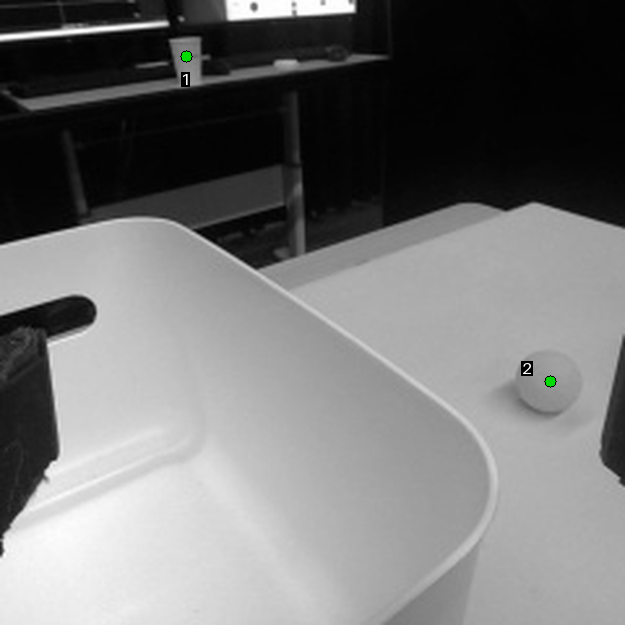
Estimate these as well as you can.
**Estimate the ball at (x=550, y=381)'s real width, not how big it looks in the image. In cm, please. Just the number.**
4.3

